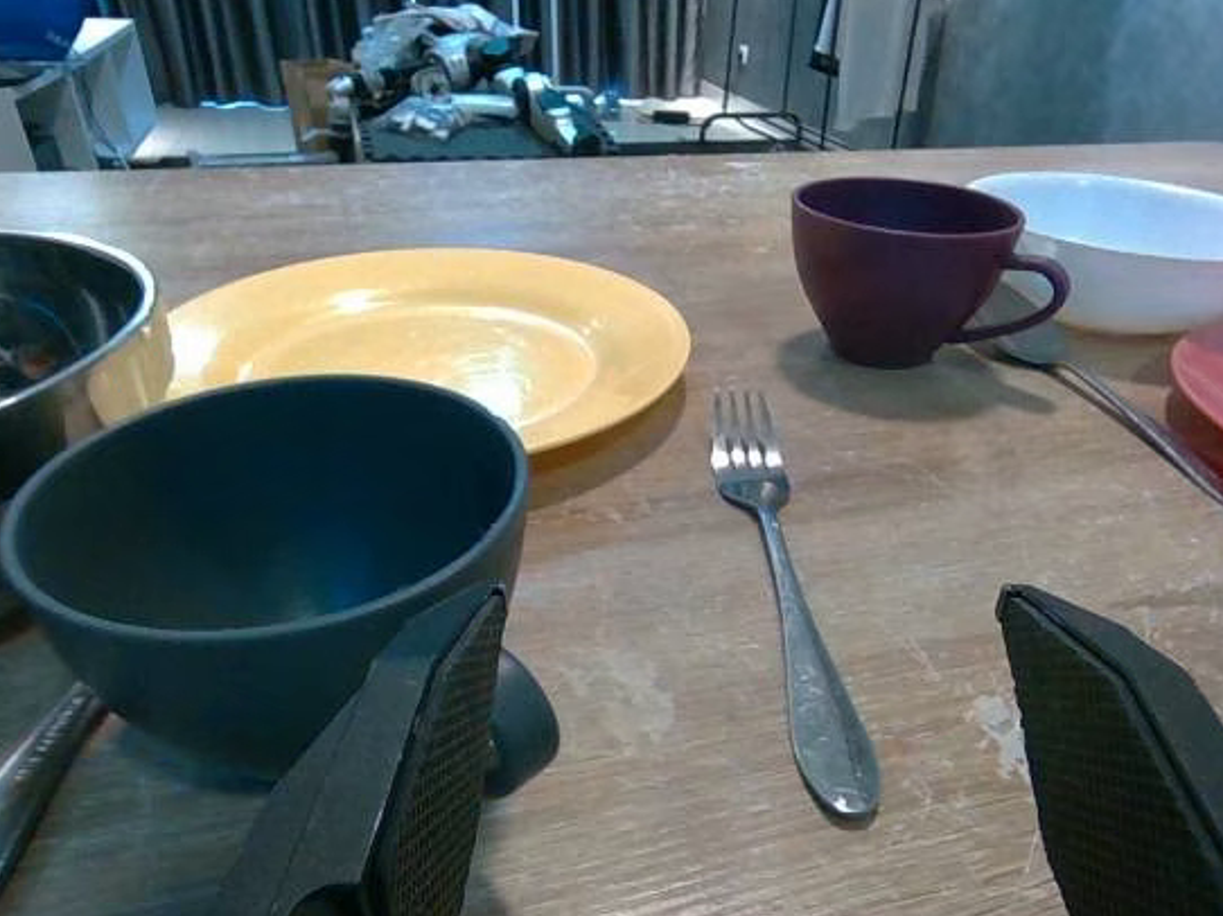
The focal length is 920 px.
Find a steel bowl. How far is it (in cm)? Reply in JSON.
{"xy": [30, 312], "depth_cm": 30.0}
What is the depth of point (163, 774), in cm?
20.7
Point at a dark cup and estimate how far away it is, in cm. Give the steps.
Location: (903, 258)
Endpoints: (799, 272), (1063, 272)
Apparent span = 1063 - 799 = 264 px
Actual span ≈ 10.9 cm
Distance = focal length * actual span / apparent span = 920 * 10.9 / 264 = 38.0 cm
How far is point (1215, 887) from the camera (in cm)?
6.5
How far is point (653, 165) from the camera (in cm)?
72.3
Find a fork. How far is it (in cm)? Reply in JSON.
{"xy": [833, 747], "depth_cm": 22.0}
